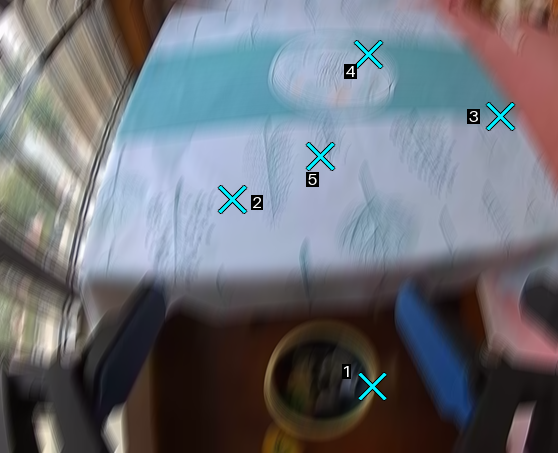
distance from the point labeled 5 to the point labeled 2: 12.1 centimeters.
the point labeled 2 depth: 36.5 centimeters.
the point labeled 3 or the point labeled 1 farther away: The point labeled 1.
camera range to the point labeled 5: 38.8 centimeters.
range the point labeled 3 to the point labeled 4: 25.5 centimeters.
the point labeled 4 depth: 49.2 centimeters.
